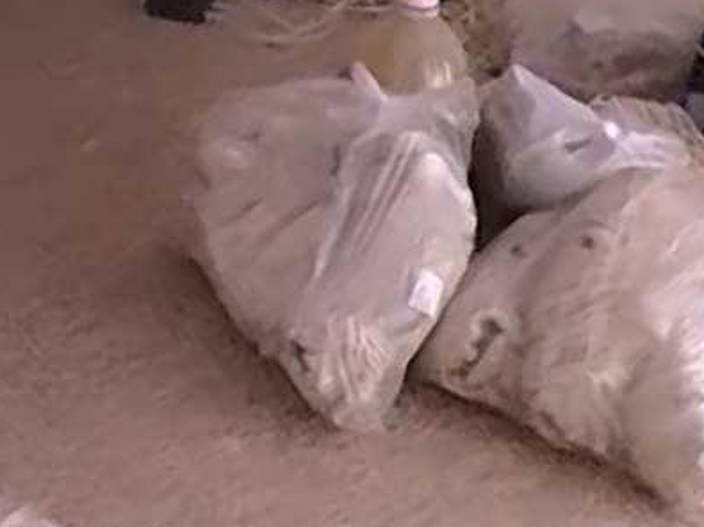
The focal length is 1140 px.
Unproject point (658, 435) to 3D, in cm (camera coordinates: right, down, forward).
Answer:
(35.6, 19.9, 133.2)

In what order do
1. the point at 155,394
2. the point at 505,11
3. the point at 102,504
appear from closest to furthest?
the point at 102,504 → the point at 155,394 → the point at 505,11

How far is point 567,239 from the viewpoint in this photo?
4.729 feet

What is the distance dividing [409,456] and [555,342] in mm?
219

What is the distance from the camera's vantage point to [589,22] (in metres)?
2.037

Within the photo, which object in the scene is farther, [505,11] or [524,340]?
[505,11]

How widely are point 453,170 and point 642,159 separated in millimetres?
309

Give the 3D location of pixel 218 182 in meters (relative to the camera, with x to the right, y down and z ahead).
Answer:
(-0.168, -0.103, 1.437)

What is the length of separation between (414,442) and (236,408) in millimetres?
218

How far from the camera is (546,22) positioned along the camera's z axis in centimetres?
205.6

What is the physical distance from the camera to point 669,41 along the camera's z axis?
2.010m

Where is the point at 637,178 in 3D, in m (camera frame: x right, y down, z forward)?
(0.367, -0.109, 1.455)

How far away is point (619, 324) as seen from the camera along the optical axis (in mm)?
1326

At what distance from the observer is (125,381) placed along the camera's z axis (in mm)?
1426

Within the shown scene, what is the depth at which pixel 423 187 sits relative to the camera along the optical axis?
53.76 inches

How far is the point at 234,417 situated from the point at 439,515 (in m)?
0.271

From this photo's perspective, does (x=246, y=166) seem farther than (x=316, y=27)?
No

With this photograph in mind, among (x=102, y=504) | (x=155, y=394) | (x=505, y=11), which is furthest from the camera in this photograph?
(x=505, y=11)

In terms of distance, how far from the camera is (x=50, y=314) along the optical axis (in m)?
1.493

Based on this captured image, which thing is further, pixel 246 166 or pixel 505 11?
pixel 505 11

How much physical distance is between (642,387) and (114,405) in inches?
24.78

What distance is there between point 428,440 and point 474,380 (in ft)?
0.299

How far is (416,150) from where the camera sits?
1359 millimetres
